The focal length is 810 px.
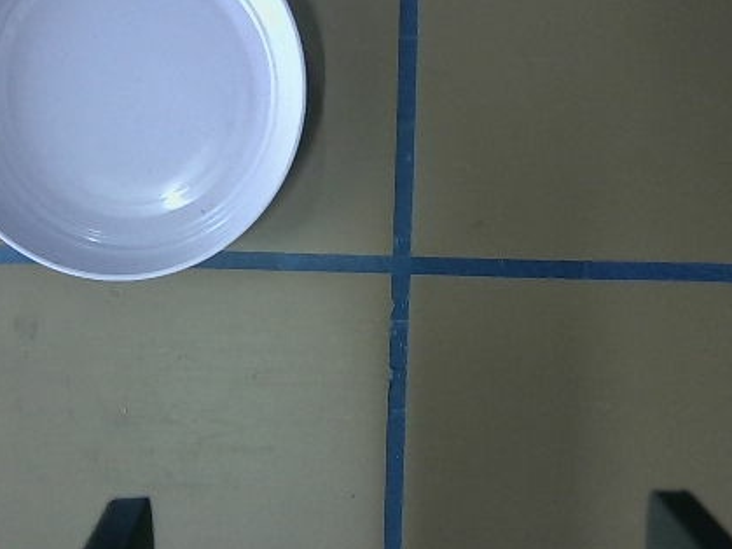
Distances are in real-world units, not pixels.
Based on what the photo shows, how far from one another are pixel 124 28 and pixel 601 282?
28.7 centimetres

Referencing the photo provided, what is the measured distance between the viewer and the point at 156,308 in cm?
44.2

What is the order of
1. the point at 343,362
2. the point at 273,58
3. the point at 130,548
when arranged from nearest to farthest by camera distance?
the point at 130,548 → the point at 273,58 → the point at 343,362

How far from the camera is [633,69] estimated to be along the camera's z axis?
41.8cm

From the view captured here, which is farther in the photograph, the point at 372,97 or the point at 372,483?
the point at 372,483

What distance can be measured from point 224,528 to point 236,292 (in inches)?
5.22

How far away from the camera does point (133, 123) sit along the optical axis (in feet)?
1.40

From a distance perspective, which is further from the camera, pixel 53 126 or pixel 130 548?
pixel 53 126

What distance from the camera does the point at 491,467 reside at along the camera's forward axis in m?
0.45

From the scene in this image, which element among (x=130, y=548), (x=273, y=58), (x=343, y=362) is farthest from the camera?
(x=343, y=362)

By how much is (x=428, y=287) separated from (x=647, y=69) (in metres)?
0.16

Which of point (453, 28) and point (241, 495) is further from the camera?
point (241, 495)

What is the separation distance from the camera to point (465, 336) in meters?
0.44

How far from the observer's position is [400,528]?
45.5 cm

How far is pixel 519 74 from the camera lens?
0.42 m

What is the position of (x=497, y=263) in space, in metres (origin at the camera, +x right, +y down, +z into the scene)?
(0.070, -0.006, 0.434)

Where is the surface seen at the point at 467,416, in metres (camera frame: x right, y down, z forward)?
(0.054, 0.076, 0.445)

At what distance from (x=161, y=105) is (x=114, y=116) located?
0.03 metres

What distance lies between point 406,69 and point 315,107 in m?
0.05

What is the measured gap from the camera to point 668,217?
0.43 m

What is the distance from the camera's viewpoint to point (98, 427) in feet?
1.48

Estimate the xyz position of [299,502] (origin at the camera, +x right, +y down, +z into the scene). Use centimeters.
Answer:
(-3.7, 12.5, 45.5)

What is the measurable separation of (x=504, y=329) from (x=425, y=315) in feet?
0.14
